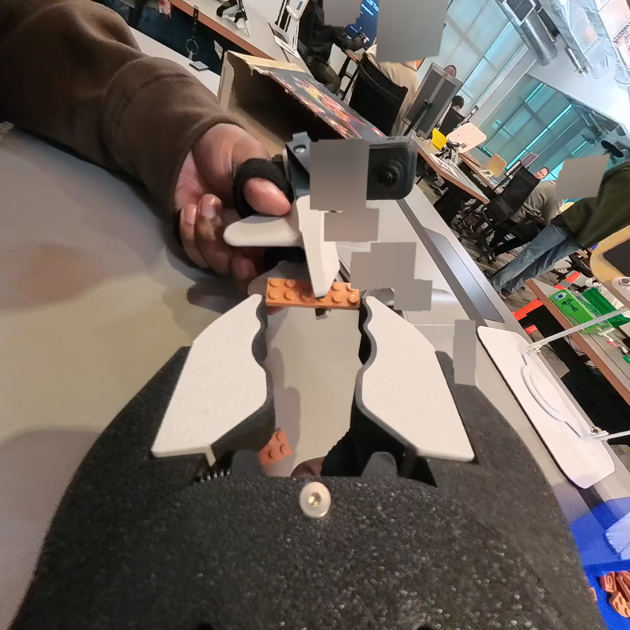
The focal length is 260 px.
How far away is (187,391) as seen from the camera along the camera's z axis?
0.247 ft

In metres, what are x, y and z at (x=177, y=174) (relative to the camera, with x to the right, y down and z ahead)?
(-0.100, -0.102, 0.192)

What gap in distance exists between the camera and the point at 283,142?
46.5 cm

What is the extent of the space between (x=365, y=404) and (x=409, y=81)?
2.315 meters

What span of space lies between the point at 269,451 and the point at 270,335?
90 mm

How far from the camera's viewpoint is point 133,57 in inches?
7.48

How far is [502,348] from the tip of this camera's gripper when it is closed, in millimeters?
415

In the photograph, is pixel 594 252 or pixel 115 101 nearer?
pixel 115 101

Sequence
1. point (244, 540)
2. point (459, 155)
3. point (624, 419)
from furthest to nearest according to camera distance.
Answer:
point (459, 155) → point (624, 419) → point (244, 540)

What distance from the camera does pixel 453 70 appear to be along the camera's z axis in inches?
161.32

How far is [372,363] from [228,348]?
49 mm

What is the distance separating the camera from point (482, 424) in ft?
0.226

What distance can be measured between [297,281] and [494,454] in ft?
0.347

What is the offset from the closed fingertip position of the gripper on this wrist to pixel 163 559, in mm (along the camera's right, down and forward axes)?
(-24, 47, -102)

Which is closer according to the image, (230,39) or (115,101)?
(115,101)

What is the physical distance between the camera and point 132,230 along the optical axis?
0.714ft

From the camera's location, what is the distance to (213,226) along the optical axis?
18.9 cm

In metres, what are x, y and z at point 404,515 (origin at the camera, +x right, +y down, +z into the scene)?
(0.016, 0.037, 0.048)

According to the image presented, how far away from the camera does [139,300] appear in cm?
18.7

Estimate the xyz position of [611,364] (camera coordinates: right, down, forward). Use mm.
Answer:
(1341, 225, 1195)

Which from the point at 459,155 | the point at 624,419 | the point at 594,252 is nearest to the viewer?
the point at 594,252

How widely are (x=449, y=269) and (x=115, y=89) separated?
534 millimetres

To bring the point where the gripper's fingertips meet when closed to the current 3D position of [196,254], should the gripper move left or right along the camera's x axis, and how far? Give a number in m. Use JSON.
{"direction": "left", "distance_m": 0.093}

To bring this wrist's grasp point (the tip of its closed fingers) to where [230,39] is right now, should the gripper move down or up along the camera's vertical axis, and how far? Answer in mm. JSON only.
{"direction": "up", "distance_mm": 1276}

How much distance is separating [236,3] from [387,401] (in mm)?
1969

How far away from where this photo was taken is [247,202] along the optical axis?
16.1cm

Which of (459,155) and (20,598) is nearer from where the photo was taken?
(20,598)
